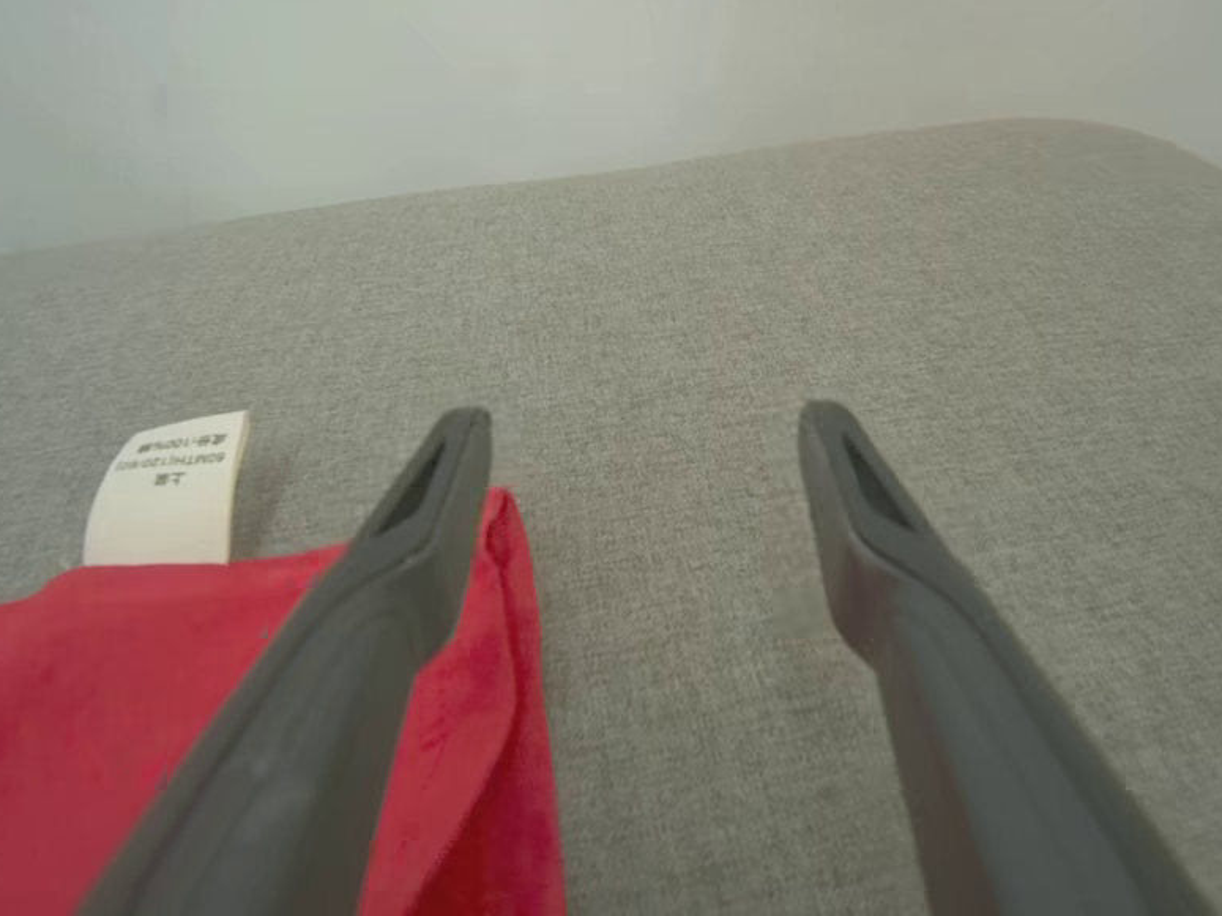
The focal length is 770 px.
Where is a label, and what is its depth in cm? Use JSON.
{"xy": [171, 480], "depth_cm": 15.5}
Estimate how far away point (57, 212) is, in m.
0.429
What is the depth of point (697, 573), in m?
0.155
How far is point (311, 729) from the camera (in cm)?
6.5
